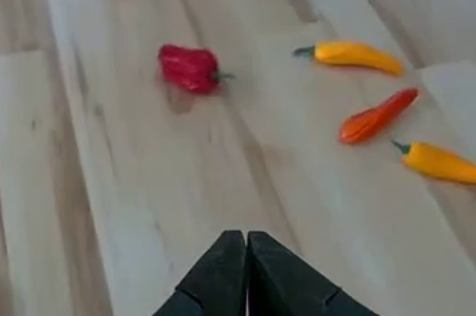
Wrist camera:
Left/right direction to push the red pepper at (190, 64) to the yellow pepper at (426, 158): right.
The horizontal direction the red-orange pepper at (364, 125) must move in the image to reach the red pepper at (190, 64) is left.
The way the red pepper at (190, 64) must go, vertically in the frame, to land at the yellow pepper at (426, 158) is down.
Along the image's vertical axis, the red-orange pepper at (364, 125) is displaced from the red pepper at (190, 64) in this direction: down.
